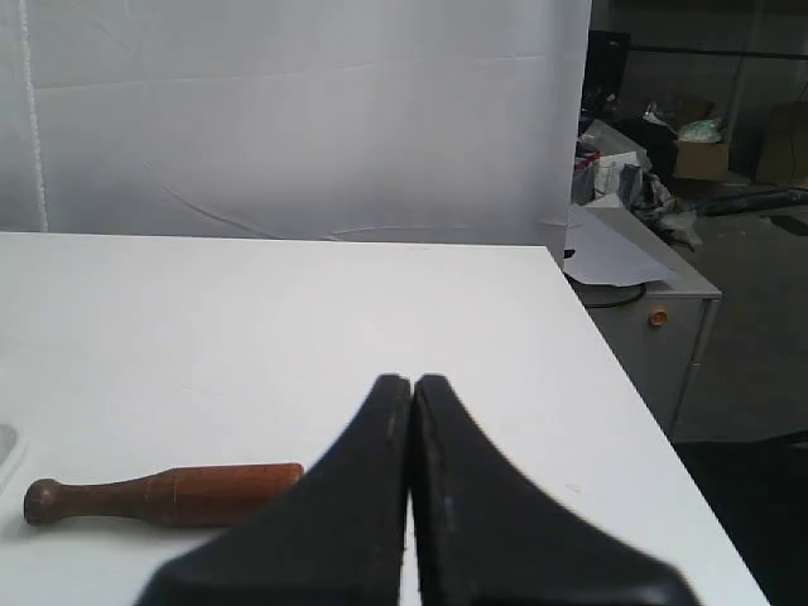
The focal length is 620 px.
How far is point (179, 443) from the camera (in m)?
0.410
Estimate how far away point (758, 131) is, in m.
3.147
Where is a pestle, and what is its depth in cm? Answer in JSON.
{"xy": [166, 494], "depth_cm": 34.2}
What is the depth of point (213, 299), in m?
0.586
